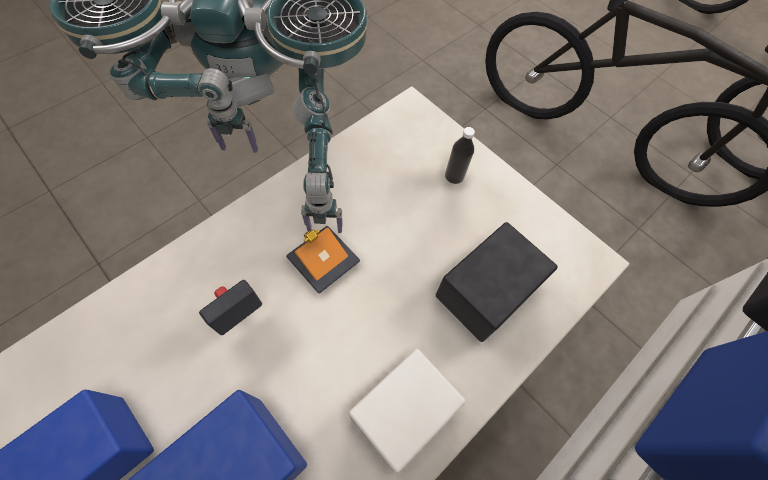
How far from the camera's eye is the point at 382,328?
4.131 ft

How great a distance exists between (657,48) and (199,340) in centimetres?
367.2

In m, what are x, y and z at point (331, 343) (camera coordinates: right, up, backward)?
(-0.154, -0.303, -1.233)

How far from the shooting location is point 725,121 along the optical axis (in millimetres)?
2858

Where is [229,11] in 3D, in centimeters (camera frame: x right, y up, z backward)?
(-36.7, 54.3, -100.0)

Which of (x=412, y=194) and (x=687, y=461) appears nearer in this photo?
(x=687, y=461)

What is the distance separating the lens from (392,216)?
1.434 metres

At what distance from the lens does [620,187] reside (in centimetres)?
257.4

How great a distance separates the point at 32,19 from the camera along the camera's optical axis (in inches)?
118.89

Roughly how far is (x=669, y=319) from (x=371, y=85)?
225.9 centimetres

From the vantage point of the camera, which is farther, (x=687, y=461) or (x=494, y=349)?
(x=494, y=349)

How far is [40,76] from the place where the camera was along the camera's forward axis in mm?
2780

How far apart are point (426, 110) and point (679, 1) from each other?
3.204m

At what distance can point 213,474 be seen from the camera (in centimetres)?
88.2

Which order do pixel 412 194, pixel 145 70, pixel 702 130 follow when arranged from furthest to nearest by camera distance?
pixel 702 130 > pixel 412 194 > pixel 145 70

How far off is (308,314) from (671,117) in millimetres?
2171

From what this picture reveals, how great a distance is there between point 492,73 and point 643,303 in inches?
65.11

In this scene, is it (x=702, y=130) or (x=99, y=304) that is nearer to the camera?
(x=99, y=304)

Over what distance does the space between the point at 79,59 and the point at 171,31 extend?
2355 mm

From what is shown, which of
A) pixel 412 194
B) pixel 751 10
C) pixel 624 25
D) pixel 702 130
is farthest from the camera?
pixel 751 10

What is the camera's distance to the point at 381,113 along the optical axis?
1639 mm

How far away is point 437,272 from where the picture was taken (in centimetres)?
134.8

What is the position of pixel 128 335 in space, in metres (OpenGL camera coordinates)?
(-0.739, -0.276, -1.219)
